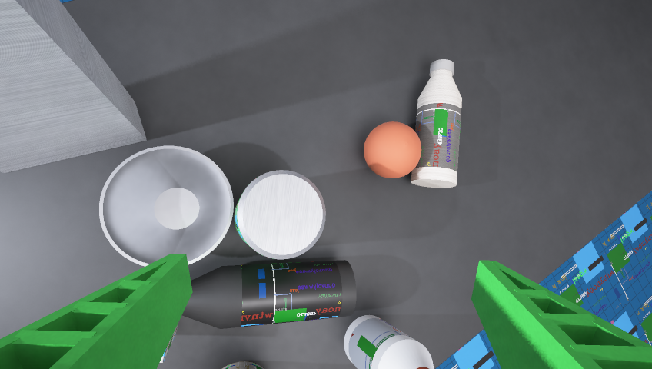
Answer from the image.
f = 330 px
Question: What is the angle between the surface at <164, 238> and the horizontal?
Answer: 46°.

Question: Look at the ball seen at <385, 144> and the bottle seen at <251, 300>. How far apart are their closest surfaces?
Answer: 105 millimeters.

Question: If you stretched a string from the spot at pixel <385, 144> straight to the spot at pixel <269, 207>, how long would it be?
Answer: 158 millimeters.

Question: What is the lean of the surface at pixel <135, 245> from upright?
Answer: 29°.

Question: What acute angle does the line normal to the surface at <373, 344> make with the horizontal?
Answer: 0°.

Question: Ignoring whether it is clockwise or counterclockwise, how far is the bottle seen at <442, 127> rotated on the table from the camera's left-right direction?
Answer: 83°.

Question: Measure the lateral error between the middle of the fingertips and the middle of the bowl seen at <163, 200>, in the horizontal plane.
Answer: 86 millimeters.

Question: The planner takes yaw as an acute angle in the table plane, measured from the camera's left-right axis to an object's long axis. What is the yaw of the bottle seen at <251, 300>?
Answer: 1°.

